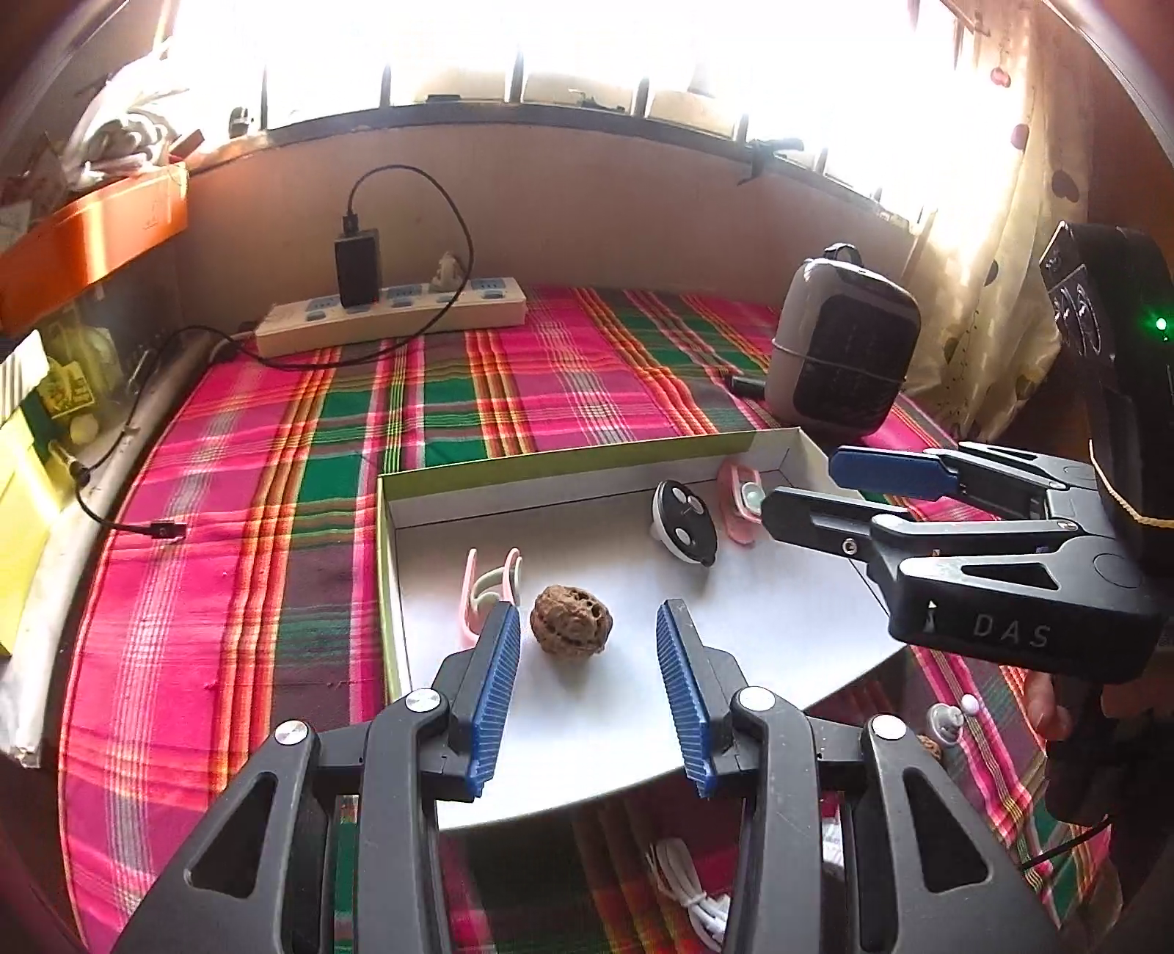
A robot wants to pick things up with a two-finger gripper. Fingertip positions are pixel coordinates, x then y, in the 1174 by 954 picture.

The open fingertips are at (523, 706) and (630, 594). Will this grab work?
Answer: Yes

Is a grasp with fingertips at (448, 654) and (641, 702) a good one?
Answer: No

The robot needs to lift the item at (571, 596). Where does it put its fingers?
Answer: [[530, 584], [610, 694]]

